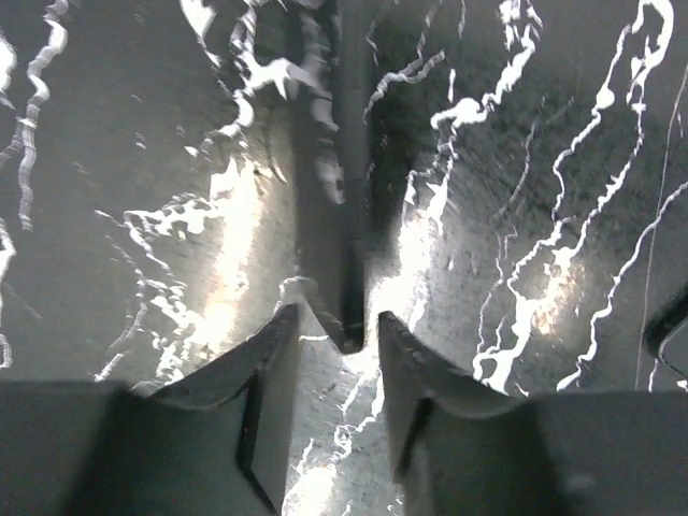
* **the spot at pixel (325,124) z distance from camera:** 17.6cm.
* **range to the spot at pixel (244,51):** 16.8cm.
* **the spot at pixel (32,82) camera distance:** 17.3cm.
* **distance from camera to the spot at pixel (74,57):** 17.0cm.
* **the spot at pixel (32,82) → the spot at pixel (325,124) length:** 12.3cm.
